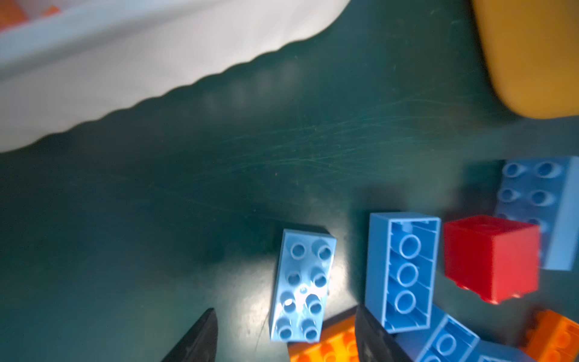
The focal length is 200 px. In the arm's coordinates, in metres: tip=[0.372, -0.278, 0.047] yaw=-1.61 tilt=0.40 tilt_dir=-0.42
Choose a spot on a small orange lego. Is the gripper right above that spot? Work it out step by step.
Small orange lego: at (336, 348)
Spot straight below the gripper: (279, 280)
Gap right in the picture ≈ 0.037 m
Gap up in the picture ≈ -0.047 m
Picture right, in the arm's axes = (cos(yaw), sin(yaw)) = (cos(-1.61), sin(-1.61)) = (-0.039, -0.999)
Picture up, in the arm's axes = (-sin(yaw), cos(yaw)) = (0.999, -0.039)
Move = gap right · picture right + gap up · picture up = 0.037 · (-0.039, -0.999) + (-0.047) · (0.999, -0.039) = (-0.048, -0.035) m
Goal = tip + move = (0.372, -0.278) + (-0.048, -0.035) = (0.324, -0.313) m
Distance to move = √((-0.048)² + (-0.035)²) = 0.059 m
Lined up (within 0.02 m)? 0.059 ≥ 0.02, so no
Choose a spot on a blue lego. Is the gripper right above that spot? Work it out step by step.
Blue lego: at (403, 239)
Spot straight below the gripper: (279, 280)
Gap right in the picture ≈ 0.069 m
Gap up in the picture ≈ 0.024 m
Picture right, in the arm's axes = (cos(yaw), sin(yaw)) = (cos(-1.61), sin(-1.61)) = (-0.039, -0.999)
Picture up, in the arm's axes = (-sin(yaw), cos(yaw)) = (0.999, -0.039)
Move = gap right · picture right + gap up · picture up = 0.069 · (-0.039, -0.999) + 0.024 · (0.999, -0.039) = (0.021, -0.070) m
Goal = tip + move = (0.372, -0.278) + (0.021, -0.070) = (0.393, -0.348) m
Distance to move = √(0.021² + (-0.070)²) = 0.073 m
Lined up (within 0.02 m)? 0.073 ≥ 0.02, so no
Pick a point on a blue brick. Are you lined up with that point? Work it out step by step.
Blue brick: at (447, 342)
Spot straight below the gripper: (279, 280)
Gap right in the picture ≈ 0.111 m
Gap up in the picture ≈ -0.046 m
Picture right, in the arm's axes = (cos(yaw), sin(yaw)) = (cos(-1.61), sin(-1.61)) = (-0.039, -0.999)
Picture up, in the arm's axes = (-sin(yaw), cos(yaw)) = (0.999, -0.039)
Move = gap right · picture right + gap up · picture up = 0.111 · (-0.039, -0.999) + (-0.046) · (0.999, -0.039) = (-0.050, -0.109) m
Goal = tip + move = (0.372, -0.278) + (-0.050, -0.109) = (0.322, -0.387) m
Distance to move = √((-0.050)² + (-0.109)²) = 0.120 m
Lined up (within 0.02 m)? 0.120 ≥ 0.02, so no
